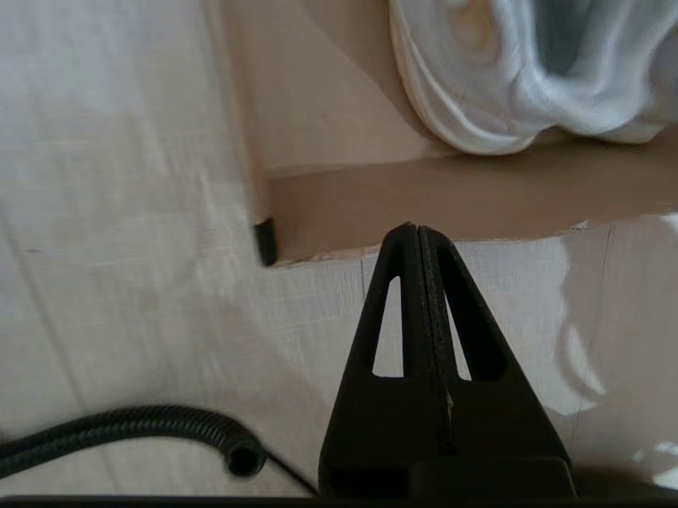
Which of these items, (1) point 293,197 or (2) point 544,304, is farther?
(2) point 544,304

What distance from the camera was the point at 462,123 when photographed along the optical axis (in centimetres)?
25.5

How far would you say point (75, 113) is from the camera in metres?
0.248

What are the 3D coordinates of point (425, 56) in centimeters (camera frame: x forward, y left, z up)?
(23.1, -4.4, 10.1)

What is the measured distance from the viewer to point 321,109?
0.267m

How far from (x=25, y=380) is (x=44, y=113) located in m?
0.165

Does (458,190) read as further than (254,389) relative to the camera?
No

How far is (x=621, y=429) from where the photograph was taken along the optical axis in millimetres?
443

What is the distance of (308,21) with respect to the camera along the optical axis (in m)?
0.247

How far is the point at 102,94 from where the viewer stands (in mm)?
247

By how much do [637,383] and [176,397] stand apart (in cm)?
41.8

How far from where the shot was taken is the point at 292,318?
1.048ft

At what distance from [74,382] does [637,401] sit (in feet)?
1.610

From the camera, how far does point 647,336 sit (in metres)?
0.404

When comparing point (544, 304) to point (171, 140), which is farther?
point (544, 304)

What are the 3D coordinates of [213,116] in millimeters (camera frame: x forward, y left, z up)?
(261, 69, 77)

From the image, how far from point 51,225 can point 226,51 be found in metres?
0.136

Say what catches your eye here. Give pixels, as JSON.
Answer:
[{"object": "corrugated black cable", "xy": [137, 423]}]
